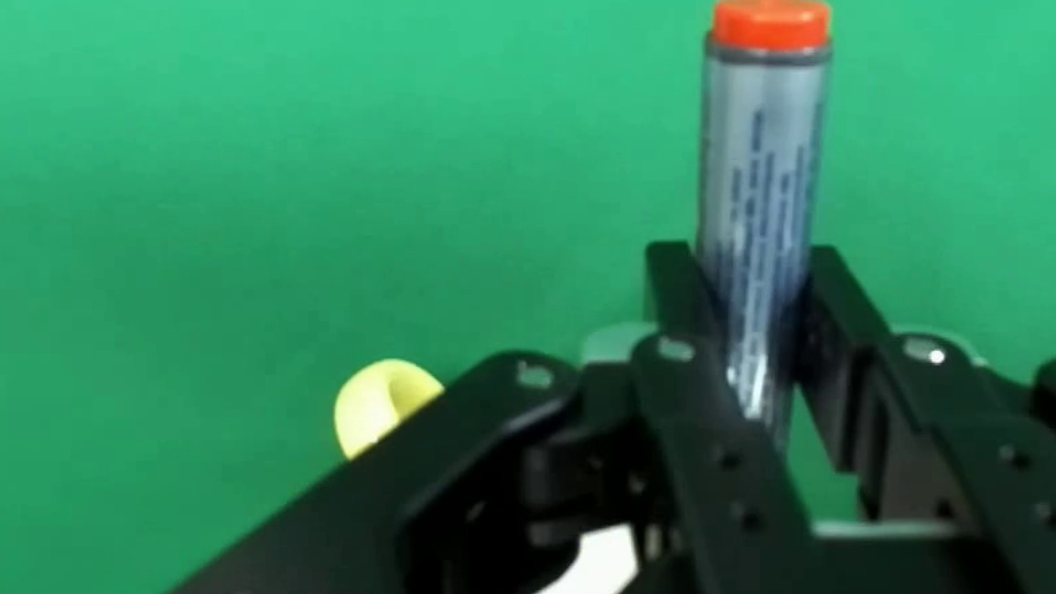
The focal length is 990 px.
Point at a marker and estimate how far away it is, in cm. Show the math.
Pixel: (766, 46)
Endpoints: (699, 209), (810, 221)
Apparent span = √((810 - 699)² + (221 - 209)²) = 112 px
True span ≈ 1.7 cm
Depth = focal length × true span / apparent span = 990 × 1.7 / 112 = 15.0 cm
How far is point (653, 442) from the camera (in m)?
0.104
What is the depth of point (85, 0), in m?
0.343
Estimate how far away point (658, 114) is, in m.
0.305
